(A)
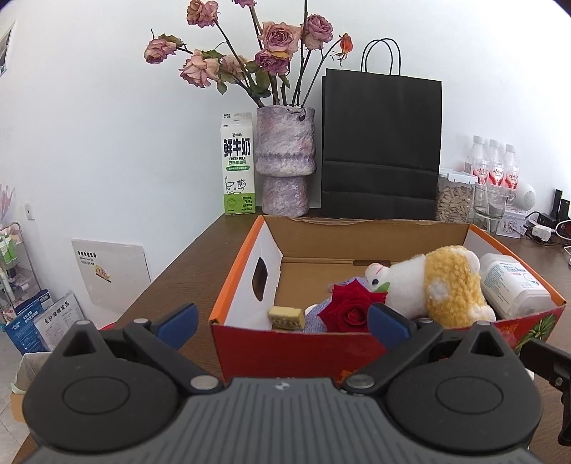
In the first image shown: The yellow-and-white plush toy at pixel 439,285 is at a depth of 189 mm.
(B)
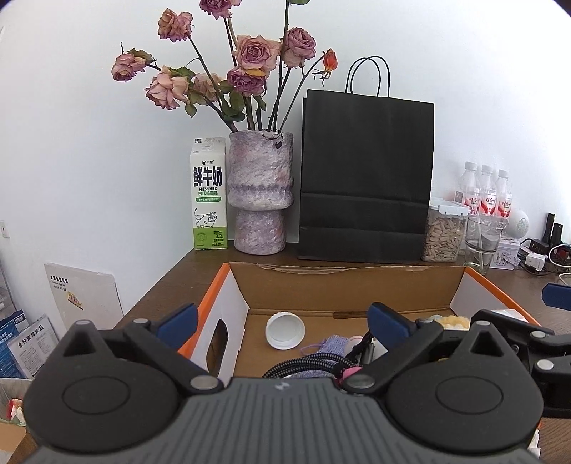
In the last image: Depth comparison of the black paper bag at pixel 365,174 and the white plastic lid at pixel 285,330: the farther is the black paper bag.
